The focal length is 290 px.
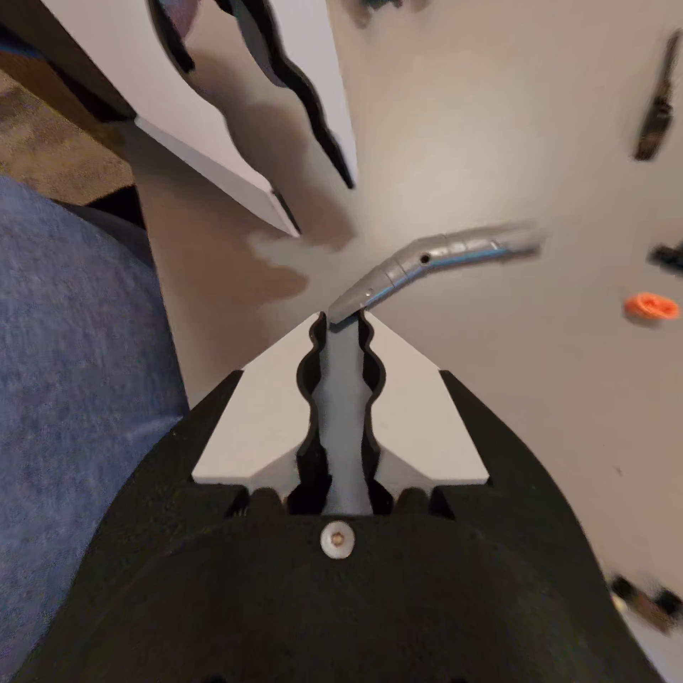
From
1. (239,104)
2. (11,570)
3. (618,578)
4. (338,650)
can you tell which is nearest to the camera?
(338,650)

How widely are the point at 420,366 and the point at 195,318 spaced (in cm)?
14.0

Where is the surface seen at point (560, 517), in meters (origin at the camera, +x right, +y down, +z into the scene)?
(0.043, 0.035, 0.056)

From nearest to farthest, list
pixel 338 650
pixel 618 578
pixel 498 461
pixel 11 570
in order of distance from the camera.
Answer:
1. pixel 338 650
2. pixel 498 461
3. pixel 11 570
4. pixel 618 578

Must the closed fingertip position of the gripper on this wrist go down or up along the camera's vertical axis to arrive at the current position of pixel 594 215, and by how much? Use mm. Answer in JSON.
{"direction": "up", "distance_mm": 46}

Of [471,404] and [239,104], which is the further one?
[239,104]

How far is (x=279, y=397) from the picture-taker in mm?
83

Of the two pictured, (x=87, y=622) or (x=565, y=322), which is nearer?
(x=87, y=622)

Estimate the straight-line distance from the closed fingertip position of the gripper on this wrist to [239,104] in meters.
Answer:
0.144

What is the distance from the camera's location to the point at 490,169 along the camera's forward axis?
14.8cm

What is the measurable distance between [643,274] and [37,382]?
0.271 m

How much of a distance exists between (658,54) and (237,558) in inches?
10.07

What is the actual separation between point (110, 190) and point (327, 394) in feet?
4.743

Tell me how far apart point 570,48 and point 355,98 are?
0.108 m

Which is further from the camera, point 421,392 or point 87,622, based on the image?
point 421,392

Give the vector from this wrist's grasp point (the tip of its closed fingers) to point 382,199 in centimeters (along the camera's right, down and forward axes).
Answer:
(2.2, -6.3, 0.5)

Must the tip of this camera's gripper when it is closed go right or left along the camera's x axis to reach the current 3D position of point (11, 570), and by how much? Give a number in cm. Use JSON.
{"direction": "left", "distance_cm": 11.0}

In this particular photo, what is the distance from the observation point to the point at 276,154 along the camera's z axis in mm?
169

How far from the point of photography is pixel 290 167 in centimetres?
16.7

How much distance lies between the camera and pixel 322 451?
0.156 metres

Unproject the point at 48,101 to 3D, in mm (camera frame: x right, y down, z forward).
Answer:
(-474, -388, 465)

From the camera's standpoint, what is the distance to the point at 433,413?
0.079m

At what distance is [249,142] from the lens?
0.172 meters

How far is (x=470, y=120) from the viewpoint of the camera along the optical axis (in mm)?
150

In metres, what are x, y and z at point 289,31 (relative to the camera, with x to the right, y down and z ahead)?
(-0.017, -0.101, 0.094)

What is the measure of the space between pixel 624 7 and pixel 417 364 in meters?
0.208

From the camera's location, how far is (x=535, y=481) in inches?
2.46
